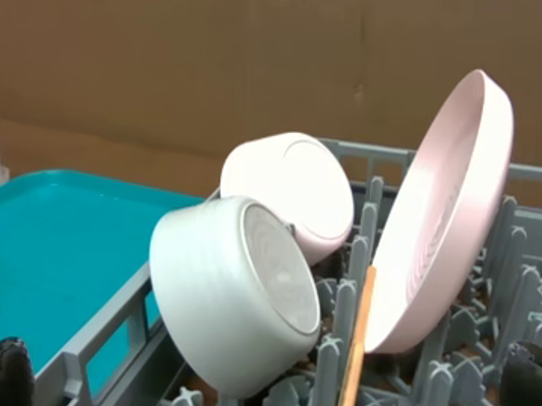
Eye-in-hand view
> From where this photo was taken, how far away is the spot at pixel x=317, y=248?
36.5 centimetres
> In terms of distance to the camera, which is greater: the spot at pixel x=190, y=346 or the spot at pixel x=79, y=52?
the spot at pixel x=79, y=52
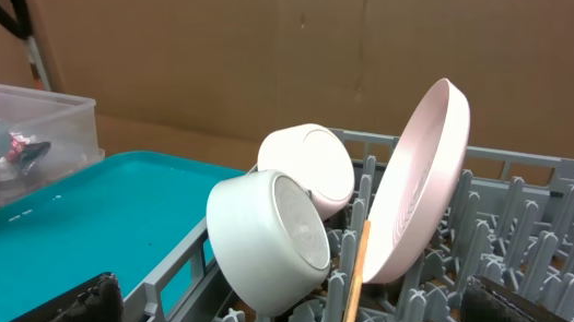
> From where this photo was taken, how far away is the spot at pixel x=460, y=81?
53.1 centimetres
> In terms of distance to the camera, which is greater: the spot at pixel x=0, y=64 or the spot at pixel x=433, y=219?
the spot at pixel x=0, y=64
